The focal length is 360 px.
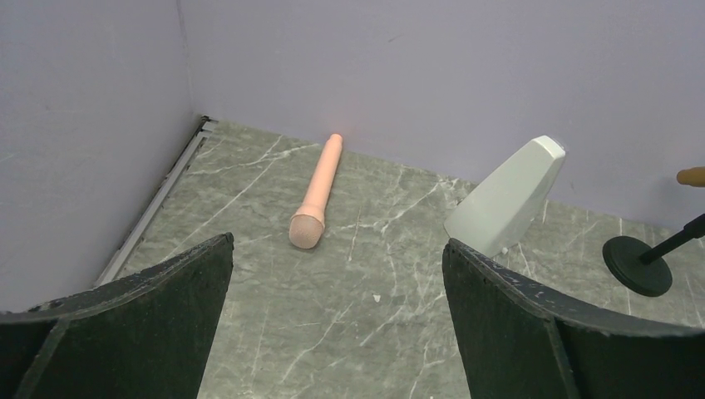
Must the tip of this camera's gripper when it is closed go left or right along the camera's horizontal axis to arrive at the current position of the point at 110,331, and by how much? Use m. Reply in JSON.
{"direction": "left", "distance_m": 0.044}

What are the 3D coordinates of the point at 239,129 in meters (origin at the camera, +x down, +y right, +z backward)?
(-0.130, -0.200, -0.643)

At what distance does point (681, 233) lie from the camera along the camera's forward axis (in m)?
0.534

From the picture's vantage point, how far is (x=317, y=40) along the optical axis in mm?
523

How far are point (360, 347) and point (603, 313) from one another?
0.403 metres

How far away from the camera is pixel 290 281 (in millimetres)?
482

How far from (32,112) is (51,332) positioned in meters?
0.371

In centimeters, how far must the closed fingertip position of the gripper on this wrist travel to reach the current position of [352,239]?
39.4

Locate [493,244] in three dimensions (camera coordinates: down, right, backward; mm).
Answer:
(63, 208, -524)

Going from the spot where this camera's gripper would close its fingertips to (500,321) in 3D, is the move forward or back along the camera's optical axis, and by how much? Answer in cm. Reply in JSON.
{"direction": "back", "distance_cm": 5.8}

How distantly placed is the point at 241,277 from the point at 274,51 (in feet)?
1.112

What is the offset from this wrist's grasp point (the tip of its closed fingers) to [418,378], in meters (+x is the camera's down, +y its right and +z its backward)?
(0.197, 0.088, -0.284)

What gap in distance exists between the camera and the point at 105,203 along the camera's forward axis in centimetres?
45.1

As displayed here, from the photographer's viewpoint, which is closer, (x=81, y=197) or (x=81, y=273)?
(x=81, y=197)

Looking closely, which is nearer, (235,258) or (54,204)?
(54,204)

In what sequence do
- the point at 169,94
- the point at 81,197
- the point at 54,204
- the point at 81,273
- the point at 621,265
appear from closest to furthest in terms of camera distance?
the point at 54,204, the point at 81,197, the point at 81,273, the point at 169,94, the point at 621,265

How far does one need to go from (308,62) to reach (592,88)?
1.378ft

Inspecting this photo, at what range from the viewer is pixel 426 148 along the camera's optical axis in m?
0.636

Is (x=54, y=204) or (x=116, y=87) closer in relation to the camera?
(x=54, y=204)

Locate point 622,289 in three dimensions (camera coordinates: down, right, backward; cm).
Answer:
(14.3, 43.9, -57.5)

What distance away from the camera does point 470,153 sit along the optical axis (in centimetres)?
63.0

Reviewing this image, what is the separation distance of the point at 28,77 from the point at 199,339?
0.341m

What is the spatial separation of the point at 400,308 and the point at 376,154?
29.1 cm

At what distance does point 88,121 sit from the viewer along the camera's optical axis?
39.2 centimetres

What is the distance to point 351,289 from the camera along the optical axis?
49.1 cm

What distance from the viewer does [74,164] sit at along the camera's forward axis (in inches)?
15.19

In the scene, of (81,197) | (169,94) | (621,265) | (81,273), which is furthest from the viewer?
(621,265)
